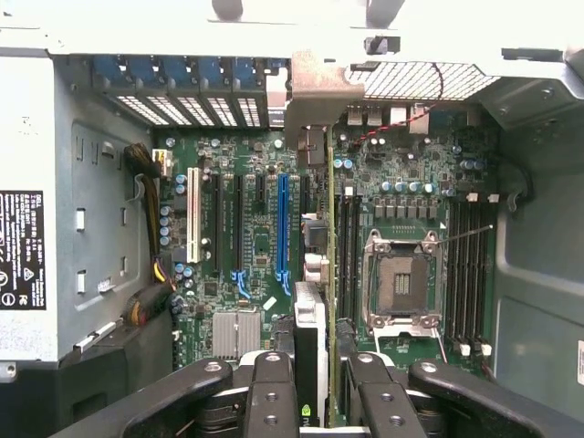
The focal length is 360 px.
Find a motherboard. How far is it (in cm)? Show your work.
Position in the image: (244, 214)
Endpoints: (160, 242), (494, 242)
Size in pixels = 494 − 160 = 334 px
Real size ≈ 31.8 cm
Depth = focal length × real size / size in pixels = 360 × 31.8 / 334 = 34.3 cm
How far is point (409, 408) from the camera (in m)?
0.079
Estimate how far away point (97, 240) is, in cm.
23.8
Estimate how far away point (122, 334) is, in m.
0.247
